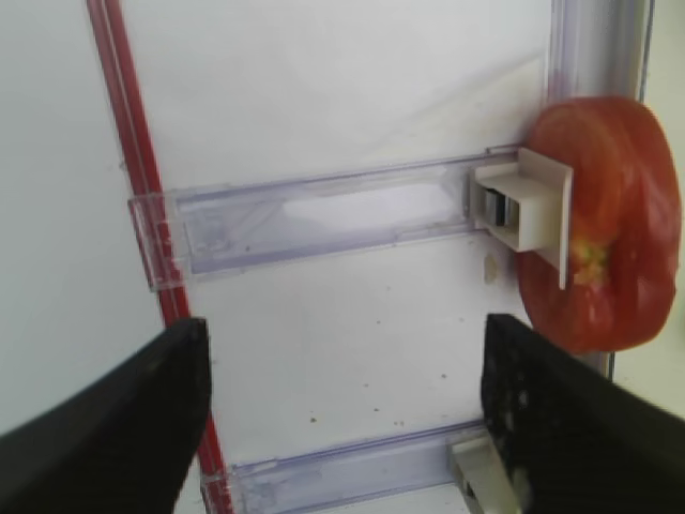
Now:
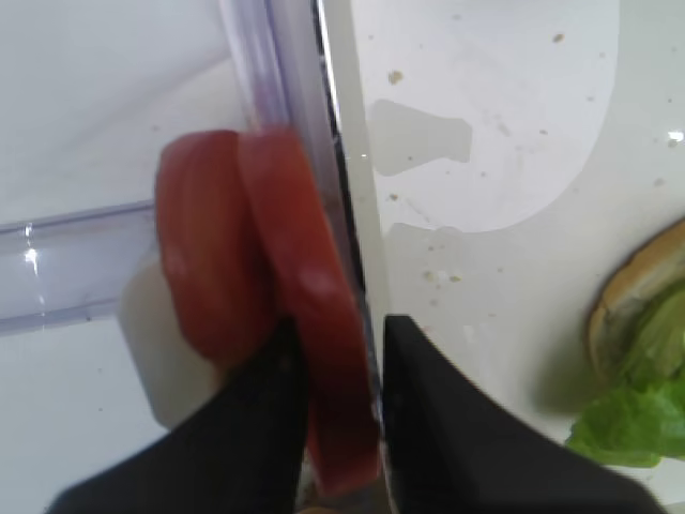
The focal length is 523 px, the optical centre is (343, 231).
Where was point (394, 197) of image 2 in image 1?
hidden
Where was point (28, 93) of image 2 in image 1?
[405, 74]
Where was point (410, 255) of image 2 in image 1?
hidden
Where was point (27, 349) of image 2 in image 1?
[343, 270]
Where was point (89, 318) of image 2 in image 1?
[394, 244]
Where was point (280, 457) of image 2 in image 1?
on the gripper
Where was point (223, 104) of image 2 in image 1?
[529, 88]
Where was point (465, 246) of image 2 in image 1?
hidden
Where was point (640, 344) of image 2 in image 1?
out of view
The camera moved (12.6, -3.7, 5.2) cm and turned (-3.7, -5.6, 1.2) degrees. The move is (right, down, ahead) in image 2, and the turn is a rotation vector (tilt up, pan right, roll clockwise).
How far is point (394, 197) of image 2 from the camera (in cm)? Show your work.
In image 1: hidden, so can't triangulate
Depth by eye ~ 15.8 cm
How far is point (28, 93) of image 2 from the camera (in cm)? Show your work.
In image 1: (405, 74)
Lens distortion: small
With the camera's turn undone = (405, 74) rotated by (3.7, 5.6, -1.2) degrees = (456, 32)
Parallax in x = 456 - 28 = 428 px
Pixels from centre = 456 - 343 = 113 px
Depth = (focal length * move right - pixels from centre * move ahead) / parallax = (523 * 12.6 - 113 * 5.2) / 428 = (6589.8 - 587.6) / 428 = 6002.2 / 428 = 14.0 cm
